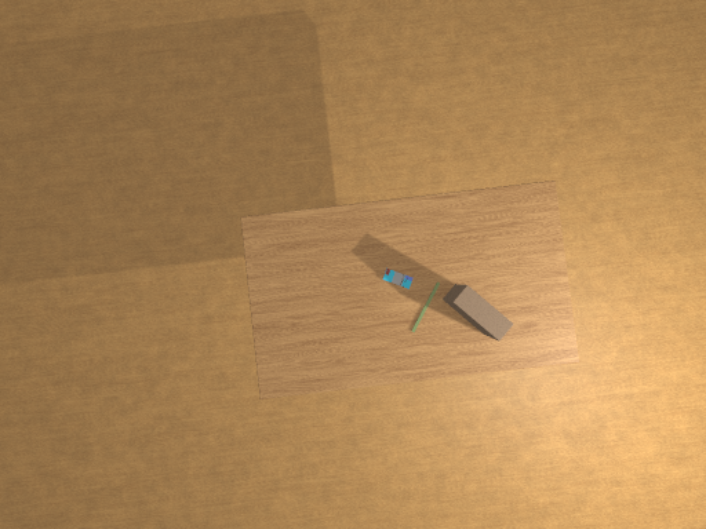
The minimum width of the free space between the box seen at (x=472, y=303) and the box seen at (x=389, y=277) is 9 centimeters.
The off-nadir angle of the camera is 2°.
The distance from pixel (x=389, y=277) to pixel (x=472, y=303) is 23 centimeters.
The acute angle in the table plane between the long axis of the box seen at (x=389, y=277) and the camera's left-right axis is 20°.
